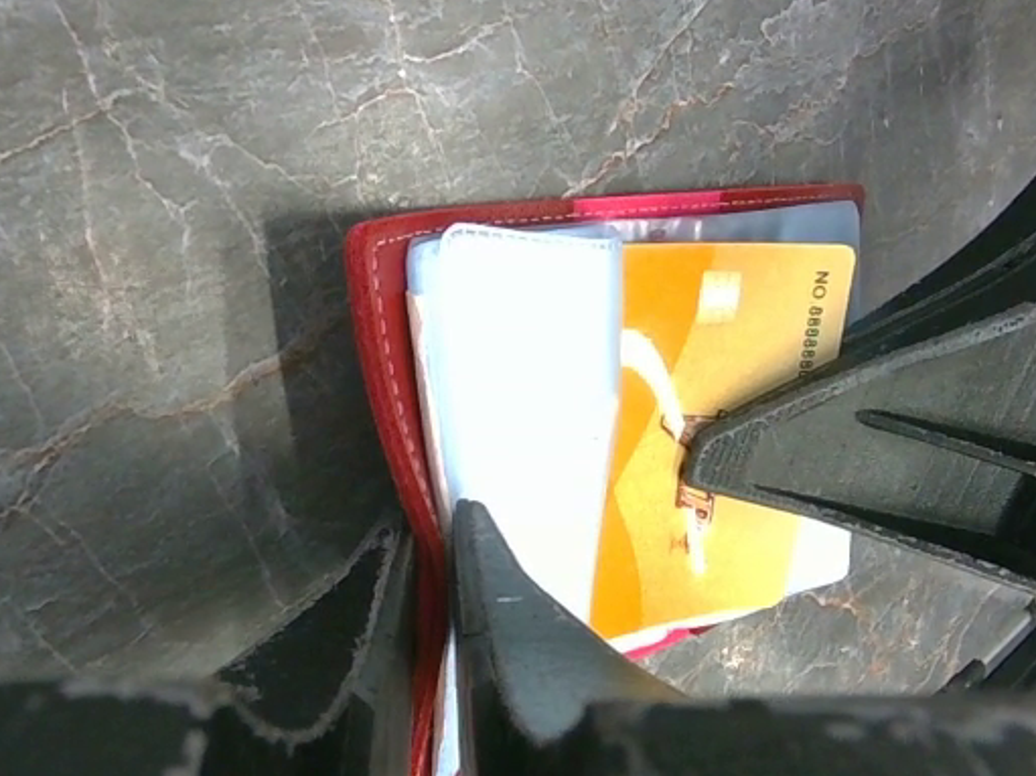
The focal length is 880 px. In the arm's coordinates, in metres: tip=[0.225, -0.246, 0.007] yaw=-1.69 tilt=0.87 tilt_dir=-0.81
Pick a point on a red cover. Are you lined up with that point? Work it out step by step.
Red cover: at (376, 244)
Where the gripper would land if it went straight down: (410, 513)
Offset right in the picture ~ -0.011 m
Offset up in the picture ~ 0.047 m
Picture right, in the arm's axes = (cos(yaw), sin(yaw)) = (cos(-1.69), sin(-1.69)) = (-0.119, -0.993)
Picture up, in the arm's axes = (-sin(yaw), cos(yaw)) = (0.993, -0.119)
Move = offset right * picture right + offset up * picture up = -0.011 * (-0.119, -0.993) + 0.047 * (0.993, -0.119) = (0.048, 0.005) m
Target = tip + move = (0.225, -0.246) + (0.048, 0.005) = (0.273, -0.241) m
Length of the move = sqrt(0.048**2 + 0.005**2) = 0.048 m
Lined up (within 0.02 m)? 0.048 >= 0.02, so no
